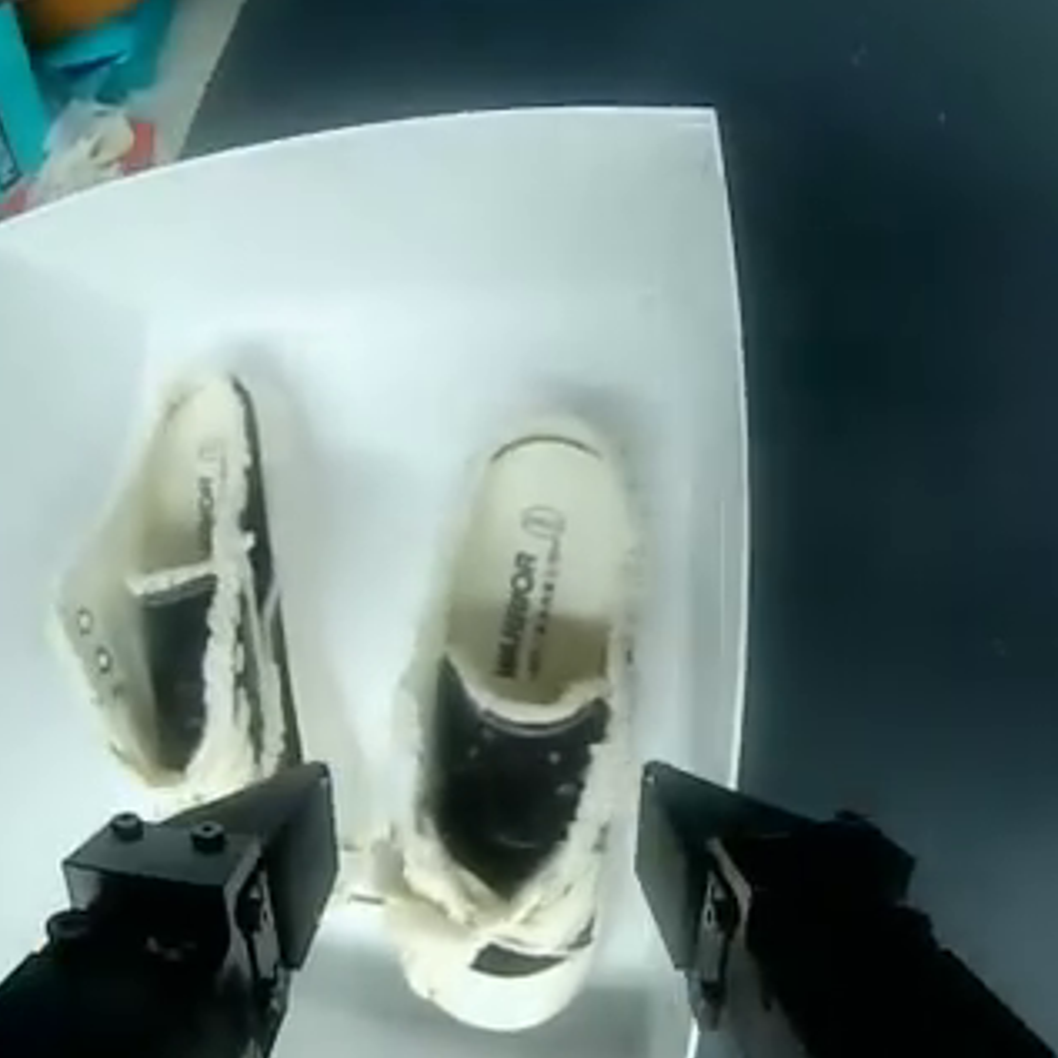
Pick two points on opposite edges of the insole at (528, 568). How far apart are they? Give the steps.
Physical span ≈ 6.7 cm
Edges: (459, 558), (624, 583)
Span in pixels = √((624 - 459)² + (583 - 558)²) = 167 px
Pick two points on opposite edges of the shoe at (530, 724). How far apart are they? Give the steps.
Physical span ≈ 7.7 cm
Edges: (401, 706), (626, 739)
Span in pixels = √((626 - 401)² + (739 - 706)²) = 227 px
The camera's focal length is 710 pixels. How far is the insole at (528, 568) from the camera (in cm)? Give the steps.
Depth = focal length · physical span / span in pixels = 710 · 6.7 / 167 = 28.5 cm
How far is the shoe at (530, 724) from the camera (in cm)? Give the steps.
Depth = focal length · physical span / span in pixels = 710 · 7.7 / 227 = 24.1 cm
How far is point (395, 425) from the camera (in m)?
0.320
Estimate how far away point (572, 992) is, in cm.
24.9
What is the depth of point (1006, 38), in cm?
27.5
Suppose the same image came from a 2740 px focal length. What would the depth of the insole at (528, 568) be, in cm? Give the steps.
Depth = focal length · physical span / span in pixels = 2740 · 6.7 / 167 = 109.9 cm
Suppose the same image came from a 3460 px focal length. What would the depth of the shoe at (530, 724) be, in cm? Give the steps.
Depth = focal length · physical span / span in pixels = 3460 · 7.7 / 227 = 117.4 cm
